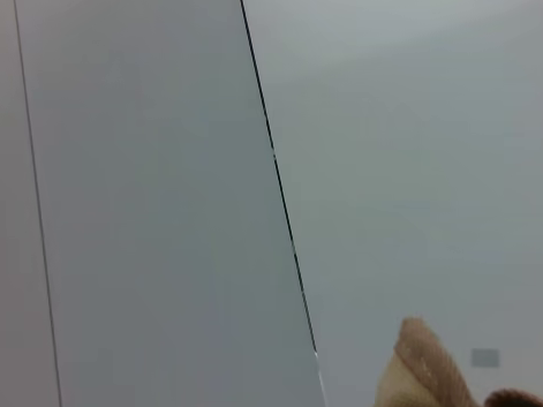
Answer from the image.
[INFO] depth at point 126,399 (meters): 0.607
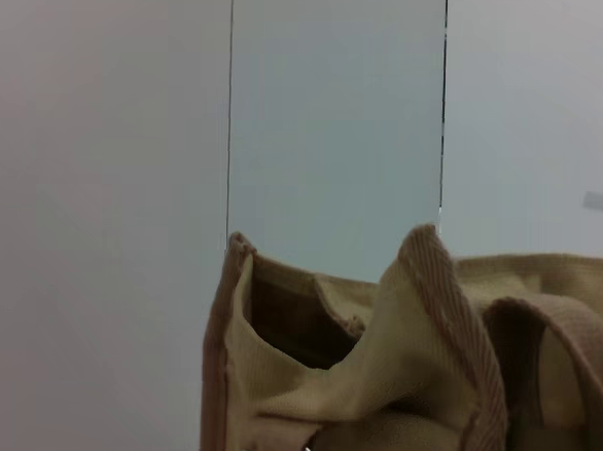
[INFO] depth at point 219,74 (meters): 0.582
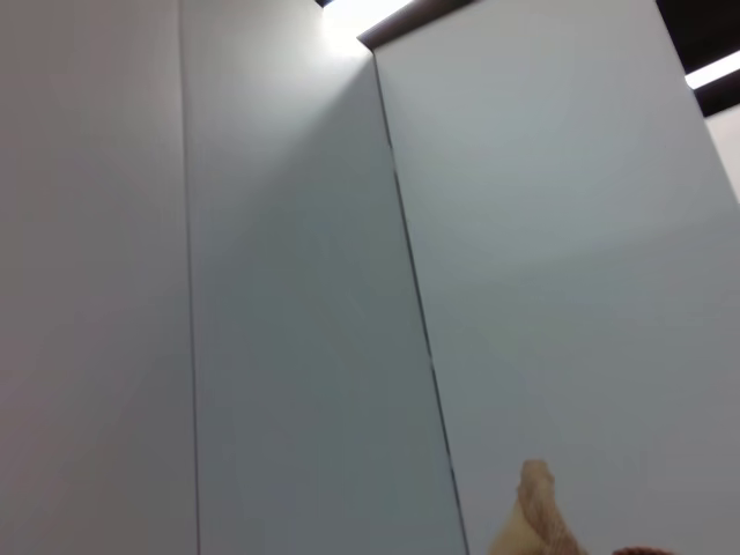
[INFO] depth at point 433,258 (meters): 1.015
